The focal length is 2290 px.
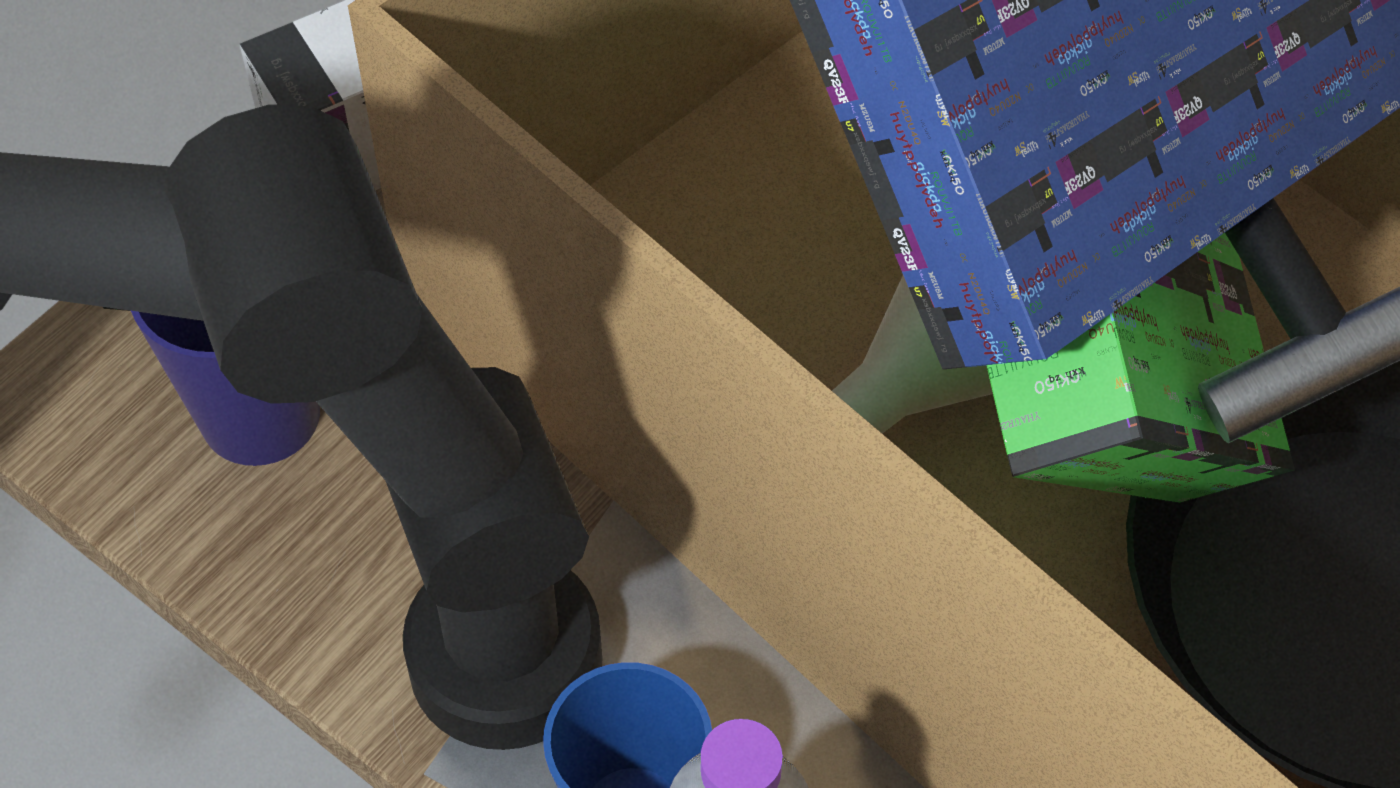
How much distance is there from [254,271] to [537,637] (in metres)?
0.315

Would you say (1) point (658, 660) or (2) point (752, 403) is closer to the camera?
(2) point (752, 403)

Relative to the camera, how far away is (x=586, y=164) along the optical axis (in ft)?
3.870

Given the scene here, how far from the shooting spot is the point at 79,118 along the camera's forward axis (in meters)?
2.346

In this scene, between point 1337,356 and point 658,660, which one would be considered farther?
point 658,660

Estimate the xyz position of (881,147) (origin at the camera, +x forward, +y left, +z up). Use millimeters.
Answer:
(869, -69, 93)

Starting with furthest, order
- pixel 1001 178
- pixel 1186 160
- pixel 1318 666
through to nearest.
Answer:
pixel 1318 666
pixel 1186 160
pixel 1001 178

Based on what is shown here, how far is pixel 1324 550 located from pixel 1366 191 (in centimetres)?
20.4

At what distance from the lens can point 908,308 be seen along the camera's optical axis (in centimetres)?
107.7

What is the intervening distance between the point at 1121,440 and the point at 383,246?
1.004 feet

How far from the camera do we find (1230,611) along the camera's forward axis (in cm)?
105.4

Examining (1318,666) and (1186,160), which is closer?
(1186,160)

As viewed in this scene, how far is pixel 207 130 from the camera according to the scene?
2.442 feet

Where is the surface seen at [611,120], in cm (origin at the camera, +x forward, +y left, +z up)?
(117.0, 4.5, 14.0)

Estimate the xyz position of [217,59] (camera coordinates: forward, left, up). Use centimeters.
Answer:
(239.0, 50.4, 34.9)

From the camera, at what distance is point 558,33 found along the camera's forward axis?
3.559 feet

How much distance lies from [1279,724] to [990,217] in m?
0.316

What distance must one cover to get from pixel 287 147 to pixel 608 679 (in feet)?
1.023

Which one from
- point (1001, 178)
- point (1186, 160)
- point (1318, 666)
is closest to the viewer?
point (1001, 178)

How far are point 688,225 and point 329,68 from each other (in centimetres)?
19.8

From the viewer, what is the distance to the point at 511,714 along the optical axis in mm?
995

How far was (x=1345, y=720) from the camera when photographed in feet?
3.360

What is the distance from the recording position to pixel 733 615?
1.060 m
